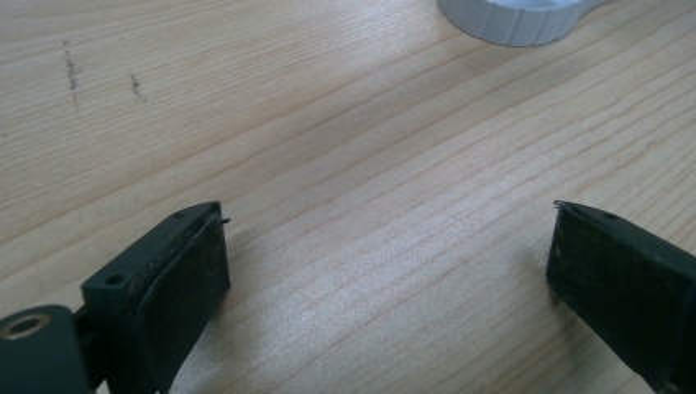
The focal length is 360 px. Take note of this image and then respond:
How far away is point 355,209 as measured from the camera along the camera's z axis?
106mm

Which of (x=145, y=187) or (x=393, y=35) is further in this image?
(x=393, y=35)

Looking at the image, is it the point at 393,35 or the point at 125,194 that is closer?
the point at 125,194

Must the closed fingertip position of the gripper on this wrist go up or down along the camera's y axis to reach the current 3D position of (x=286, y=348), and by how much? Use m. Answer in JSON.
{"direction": "down", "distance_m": 0.030}

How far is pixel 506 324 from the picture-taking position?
91 mm

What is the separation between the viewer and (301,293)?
9.5cm

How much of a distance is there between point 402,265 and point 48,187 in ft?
0.367

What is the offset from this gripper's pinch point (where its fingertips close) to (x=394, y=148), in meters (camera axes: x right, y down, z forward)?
(0.006, -0.023, 0.003)

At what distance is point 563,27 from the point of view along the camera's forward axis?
0.135 metres

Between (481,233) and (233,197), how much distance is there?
7.4 cm

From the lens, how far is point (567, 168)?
11.2 centimetres

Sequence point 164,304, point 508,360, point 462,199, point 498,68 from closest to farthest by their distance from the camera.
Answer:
point 164,304, point 508,360, point 462,199, point 498,68

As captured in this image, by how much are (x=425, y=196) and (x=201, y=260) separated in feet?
0.215

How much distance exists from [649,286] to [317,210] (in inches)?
3.04

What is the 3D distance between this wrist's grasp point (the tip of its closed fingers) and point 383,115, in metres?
0.037

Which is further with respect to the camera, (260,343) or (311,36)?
(311,36)

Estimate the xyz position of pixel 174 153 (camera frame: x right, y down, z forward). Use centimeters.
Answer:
(-5.7, -1.4, 11.6)

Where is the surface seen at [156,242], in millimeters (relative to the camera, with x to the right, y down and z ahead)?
(-36, 8, 66)

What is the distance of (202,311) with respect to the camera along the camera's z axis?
0.075 meters

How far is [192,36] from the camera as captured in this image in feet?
0.468

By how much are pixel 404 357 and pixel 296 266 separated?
3.6cm

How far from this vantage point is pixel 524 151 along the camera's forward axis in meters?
0.115

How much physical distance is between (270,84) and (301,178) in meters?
0.042

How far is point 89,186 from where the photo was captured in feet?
0.364

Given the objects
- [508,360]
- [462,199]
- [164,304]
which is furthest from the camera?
[462,199]

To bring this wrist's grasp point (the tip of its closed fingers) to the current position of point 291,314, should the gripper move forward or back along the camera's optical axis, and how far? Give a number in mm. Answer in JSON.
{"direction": "back", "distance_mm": 21}

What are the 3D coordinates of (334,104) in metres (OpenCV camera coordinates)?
(-0.005, -0.033, 0.125)
